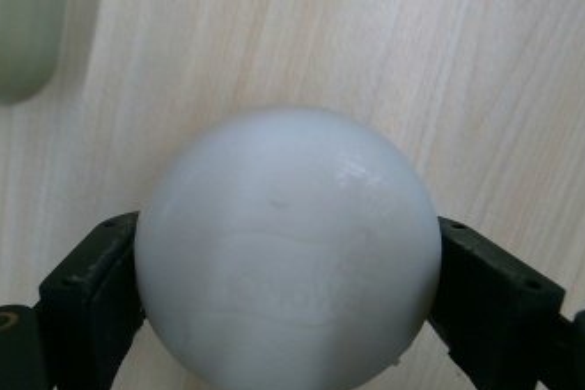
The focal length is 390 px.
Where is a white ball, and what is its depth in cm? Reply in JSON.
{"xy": [288, 240], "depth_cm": 7.1}
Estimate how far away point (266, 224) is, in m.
0.070
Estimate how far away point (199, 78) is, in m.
0.126
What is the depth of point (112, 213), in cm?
13.3
